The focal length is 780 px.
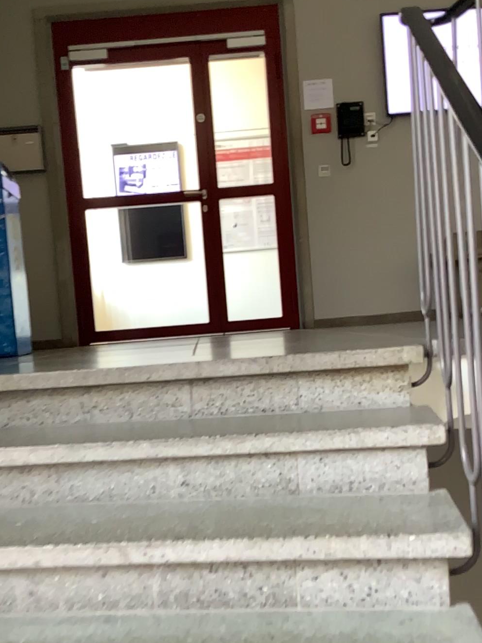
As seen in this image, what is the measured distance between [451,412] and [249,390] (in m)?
0.68

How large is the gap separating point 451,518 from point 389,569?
17cm

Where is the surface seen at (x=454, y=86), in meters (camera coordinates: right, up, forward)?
(0.41, 0.45, 1.52)

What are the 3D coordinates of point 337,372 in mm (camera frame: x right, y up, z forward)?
(271, -142, 2187)

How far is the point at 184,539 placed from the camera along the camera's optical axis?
1.67 m

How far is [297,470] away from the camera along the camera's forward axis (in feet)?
6.18

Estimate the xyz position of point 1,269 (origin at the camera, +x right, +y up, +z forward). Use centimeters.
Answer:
(-122, 26, 391)

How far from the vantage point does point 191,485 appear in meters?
1.86

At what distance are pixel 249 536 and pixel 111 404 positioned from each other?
743 millimetres

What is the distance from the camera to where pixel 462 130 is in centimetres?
142

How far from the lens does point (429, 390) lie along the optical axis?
6.87 feet

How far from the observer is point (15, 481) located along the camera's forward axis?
1.97 m

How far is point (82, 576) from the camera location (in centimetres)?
166

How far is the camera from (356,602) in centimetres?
155

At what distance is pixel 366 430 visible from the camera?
1.86 meters
